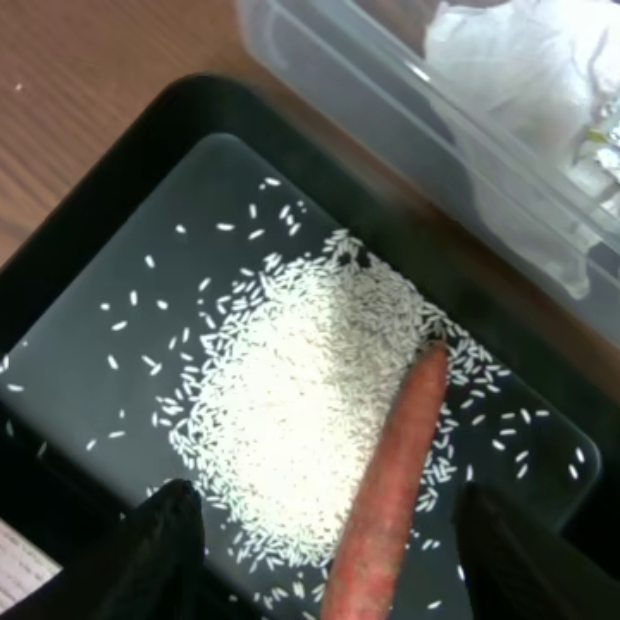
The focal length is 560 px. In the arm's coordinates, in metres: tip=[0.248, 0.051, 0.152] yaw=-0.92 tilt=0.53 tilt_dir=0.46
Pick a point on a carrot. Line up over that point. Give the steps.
Carrot: at (360, 588)
Going straight down, the gripper lands at: (281, 409)
Error right in the picture ≈ 0.032 m
Error up in the picture ≈ -0.070 m
Picture right, in the arm's axes = (cos(yaw), sin(yaw)) = (cos(-0.92), sin(-0.92)) = (0.606, -0.796)
Picture up, in the arm's axes = (-sin(yaw), cos(yaw)) = (0.796, 0.606)
Move = error right * picture right + error up * picture up = 0.032 * (0.606, -0.796) + (-0.070) * (0.796, 0.606) = (-0.036, -0.068) m
New position = tip + move = (0.248, 0.051) + (-0.036, -0.068) = (0.212, -0.017) m
Distance to move = sqrt((-0.036)^2 + (-0.068)^2) = 0.077 m
Lined up to begin with (within 0.02 m)? 0.077 >= 0.02, so no
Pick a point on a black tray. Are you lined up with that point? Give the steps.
Black tray: at (62, 498)
Going straight down, the gripper lands at: (281, 409)
Error right in the picture ≈ -0.093 m
Error up in the picture ≈ -0.038 m
Picture right, in the arm's axes = (cos(yaw), sin(yaw)) = (cos(-0.92), sin(-0.92)) = (0.606, -0.796)
Picture up, in the arm's axes = (-sin(yaw), cos(yaw)) = (0.796, 0.606)
Move = error right * picture right + error up * picture up = -0.093 * (0.606, -0.796) + (-0.038) * (0.796, 0.606) = (-0.087, 0.051) m
New position = tip + move = (0.248, 0.051) + (-0.087, 0.051) = (0.161, 0.102) m
Distance to move = sqrt((-0.087)^2 + 0.051^2) = 0.101 m
Lined up (within 0.02 m)? 0.101 >= 0.02, so no
